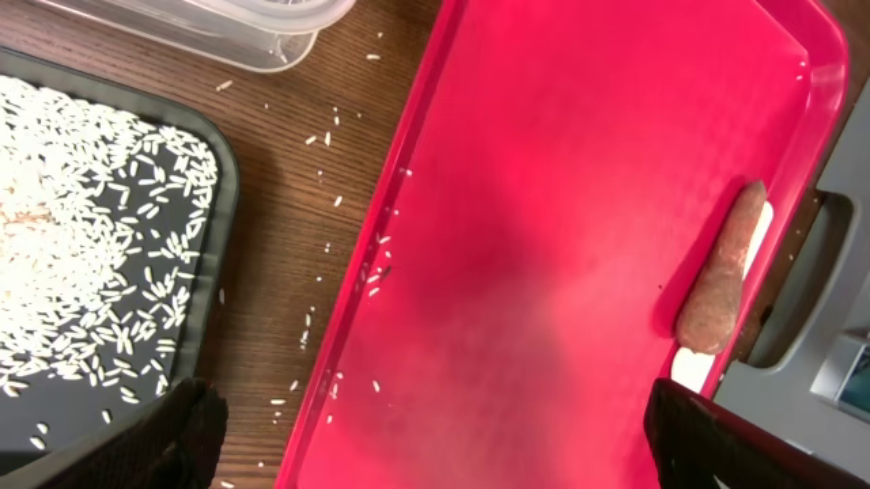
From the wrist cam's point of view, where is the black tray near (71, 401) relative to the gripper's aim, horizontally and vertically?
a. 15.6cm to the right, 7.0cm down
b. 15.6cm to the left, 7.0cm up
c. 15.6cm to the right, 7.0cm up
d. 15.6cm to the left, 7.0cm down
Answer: d
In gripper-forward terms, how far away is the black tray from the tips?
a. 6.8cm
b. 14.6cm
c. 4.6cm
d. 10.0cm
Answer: a
